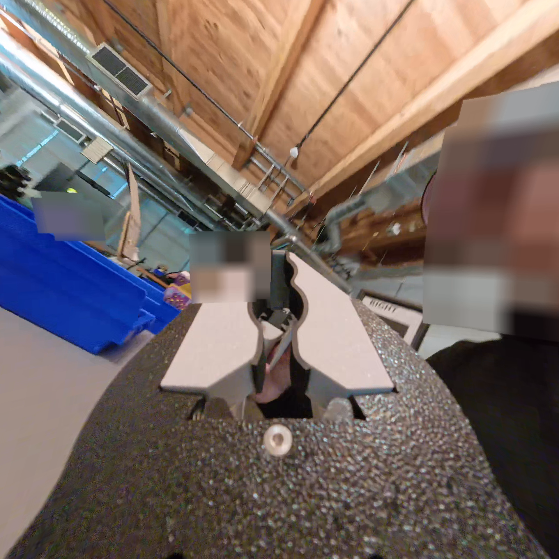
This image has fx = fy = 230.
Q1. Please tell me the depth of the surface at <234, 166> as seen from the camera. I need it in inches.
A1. 160.6

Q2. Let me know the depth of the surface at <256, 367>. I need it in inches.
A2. 2.8

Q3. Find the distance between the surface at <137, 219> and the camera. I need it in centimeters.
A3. 123.6

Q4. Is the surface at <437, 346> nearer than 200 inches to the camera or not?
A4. Yes

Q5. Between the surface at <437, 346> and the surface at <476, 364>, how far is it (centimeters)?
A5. 267.9

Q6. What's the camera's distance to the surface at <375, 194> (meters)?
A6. 2.337

